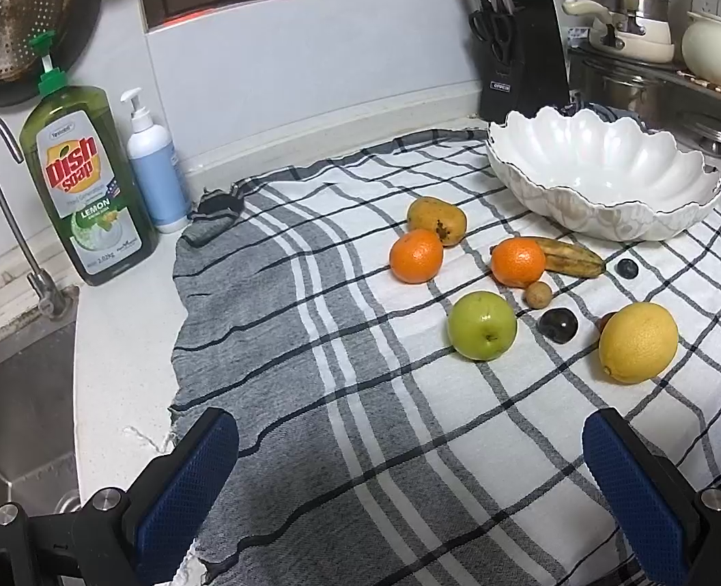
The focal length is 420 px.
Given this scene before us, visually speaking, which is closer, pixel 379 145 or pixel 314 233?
pixel 314 233

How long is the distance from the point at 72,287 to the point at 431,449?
1.566 ft

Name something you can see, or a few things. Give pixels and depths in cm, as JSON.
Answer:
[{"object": "blueberry", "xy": [625, 270], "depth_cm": 32.6}, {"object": "white scalloped bowl", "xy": [607, 169], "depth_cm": 47.6}, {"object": "dark plum", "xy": [557, 324], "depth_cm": 28.3}, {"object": "green dish soap bottle", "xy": [85, 183], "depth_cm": 36.9}, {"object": "mango", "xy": [437, 220], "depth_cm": 37.7}, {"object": "small brown round fruit", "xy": [539, 296], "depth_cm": 30.9}]

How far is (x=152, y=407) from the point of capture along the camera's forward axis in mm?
297

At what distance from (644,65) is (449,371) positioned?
2.230ft

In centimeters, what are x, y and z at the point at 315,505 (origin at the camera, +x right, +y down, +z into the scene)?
(-2.9, 12.4, 22.4)

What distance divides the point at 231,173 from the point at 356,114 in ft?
0.687

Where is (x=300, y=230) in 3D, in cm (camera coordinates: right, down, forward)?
(-6.7, -6.8, 45.5)

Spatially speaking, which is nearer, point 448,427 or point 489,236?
point 448,427

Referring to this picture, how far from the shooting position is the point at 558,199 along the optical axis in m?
0.338

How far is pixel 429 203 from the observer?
0.399 metres

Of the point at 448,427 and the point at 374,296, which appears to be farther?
the point at 374,296

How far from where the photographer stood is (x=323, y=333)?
33.1 centimetres

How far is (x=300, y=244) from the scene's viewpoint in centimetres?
43.4

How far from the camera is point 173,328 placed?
1.199 feet

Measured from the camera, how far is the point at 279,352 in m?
0.319

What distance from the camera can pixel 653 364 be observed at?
0.227 metres

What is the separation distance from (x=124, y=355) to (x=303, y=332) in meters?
0.178
